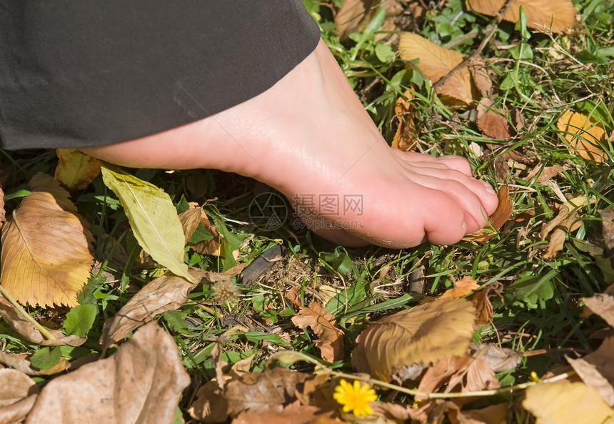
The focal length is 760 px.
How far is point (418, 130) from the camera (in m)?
0.534
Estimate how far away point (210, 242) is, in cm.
47.5
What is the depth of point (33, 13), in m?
0.379
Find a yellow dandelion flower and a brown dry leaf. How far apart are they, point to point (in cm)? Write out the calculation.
Yellow dandelion flower: pixel (355, 397), depth ≈ 36.8 cm
Brown dry leaf: pixel (415, 337), depth ≈ 38.7 cm
Difference across the image ≈ 4.1 cm
Depth difference = 38.7 - 36.8 = 1.9 cm
Total distance = √(difference across the image² + depth difference²) = √(4.1² + 1.9²) = 4.5 cm
